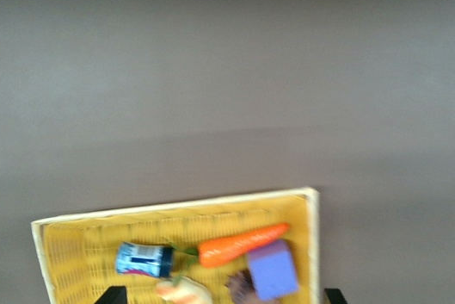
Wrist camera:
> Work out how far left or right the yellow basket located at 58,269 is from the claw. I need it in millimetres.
left by 265
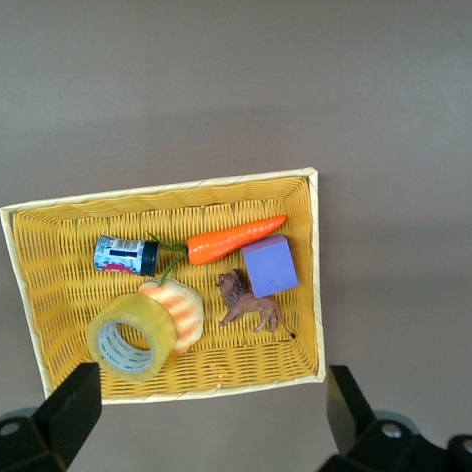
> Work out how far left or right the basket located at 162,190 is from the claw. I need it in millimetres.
left by 83
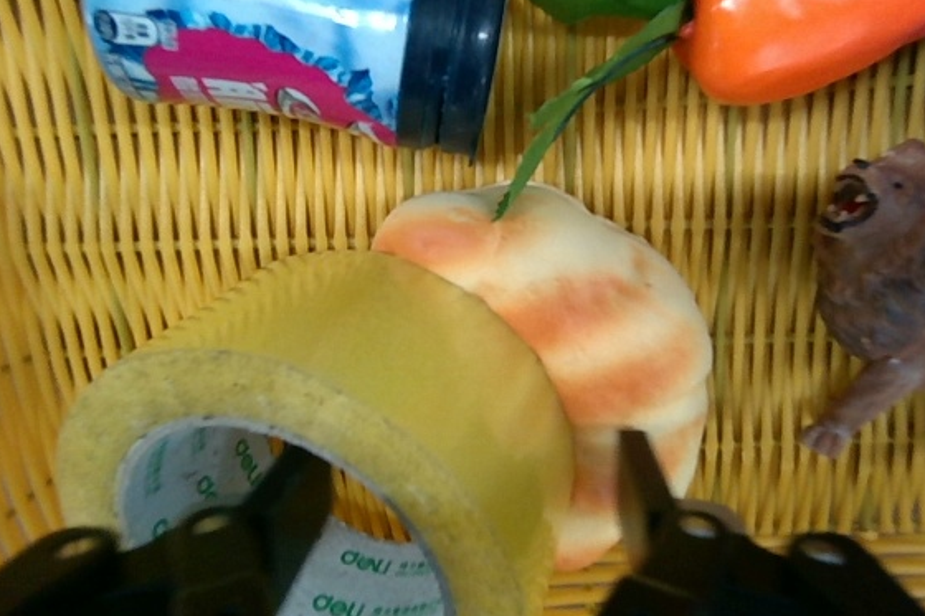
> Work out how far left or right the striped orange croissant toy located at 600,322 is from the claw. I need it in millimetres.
right by 29
